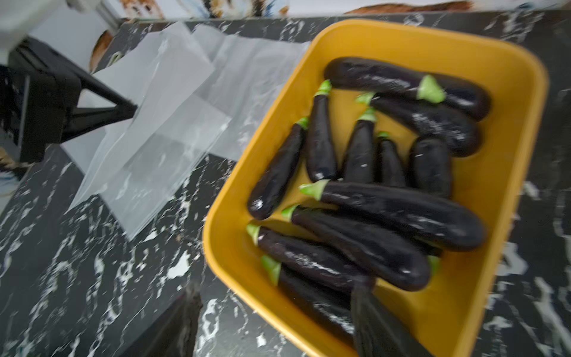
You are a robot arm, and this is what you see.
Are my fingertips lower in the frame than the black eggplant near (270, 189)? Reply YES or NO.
YES.

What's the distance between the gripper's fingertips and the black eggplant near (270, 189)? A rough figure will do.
166 mm.

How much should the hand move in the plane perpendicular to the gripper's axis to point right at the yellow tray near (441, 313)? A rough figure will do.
Translate 147 mm right and 92 mm down.

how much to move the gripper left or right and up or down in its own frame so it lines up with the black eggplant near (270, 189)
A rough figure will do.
You'd move 10 mm left and 35 mm down.

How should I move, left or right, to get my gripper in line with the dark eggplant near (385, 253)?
I'd say right.

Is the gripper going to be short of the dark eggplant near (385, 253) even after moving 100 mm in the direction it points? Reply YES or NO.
NO

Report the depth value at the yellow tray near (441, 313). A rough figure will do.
Estimated at 179 mm.

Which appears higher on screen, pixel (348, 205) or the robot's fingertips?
Pixel (348, 205) is higher in the frame.

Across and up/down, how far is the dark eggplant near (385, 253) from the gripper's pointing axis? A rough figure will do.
The gripper should go 94 mm right and 44 mm down.

